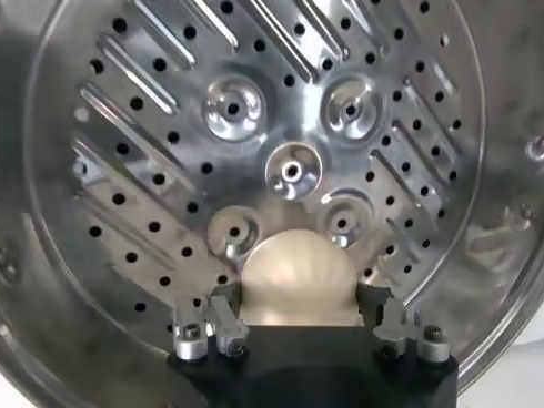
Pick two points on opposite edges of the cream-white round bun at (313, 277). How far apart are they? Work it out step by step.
Real size ~ 7.2 cm
Edge pixels: (242, 277), (356, 277)
Size in the image = 356 - 242 = 114 px
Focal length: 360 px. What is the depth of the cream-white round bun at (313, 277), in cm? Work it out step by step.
Depth = focal length * real size / size in the image = 360 * 7.2 / 114 = 22.7 cm
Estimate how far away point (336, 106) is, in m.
0.217
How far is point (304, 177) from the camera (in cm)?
22.2
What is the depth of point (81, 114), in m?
0.177
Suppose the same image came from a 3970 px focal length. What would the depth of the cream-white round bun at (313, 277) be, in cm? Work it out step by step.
Depth = focal length * real size / size in the image = 3970 * 7.2 / 114 = 250.7 cm
